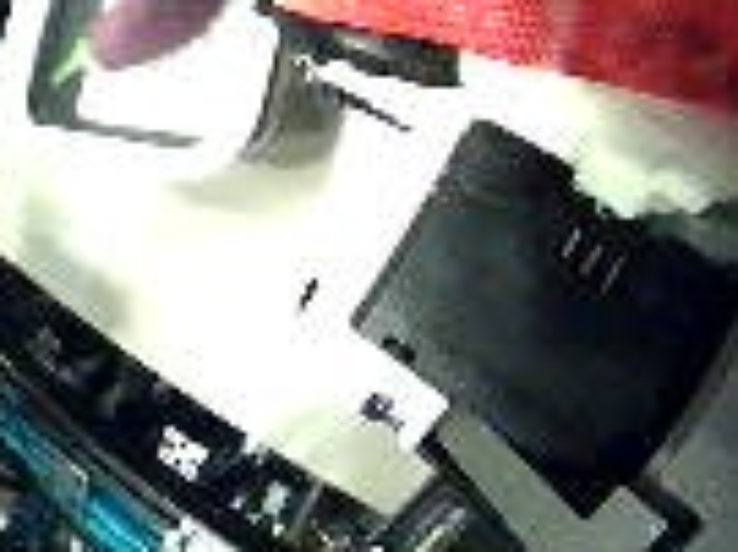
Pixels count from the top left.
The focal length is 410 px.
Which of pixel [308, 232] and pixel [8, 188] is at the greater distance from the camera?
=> pixel [8, 188]
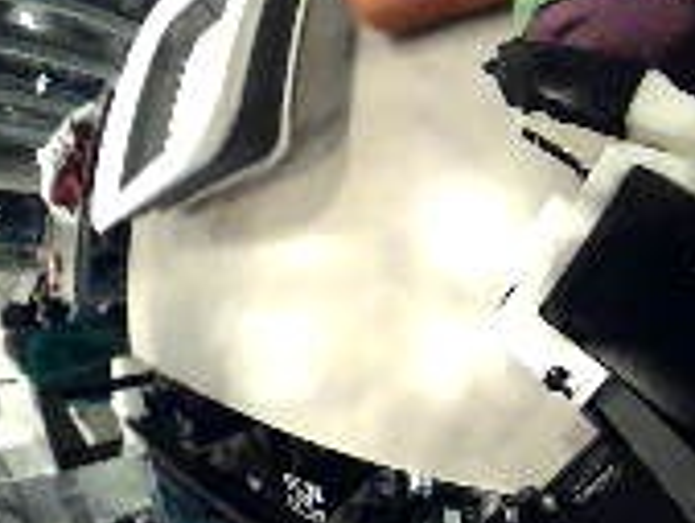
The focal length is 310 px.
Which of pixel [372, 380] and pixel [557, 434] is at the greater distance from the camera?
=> pixel [372, 380]
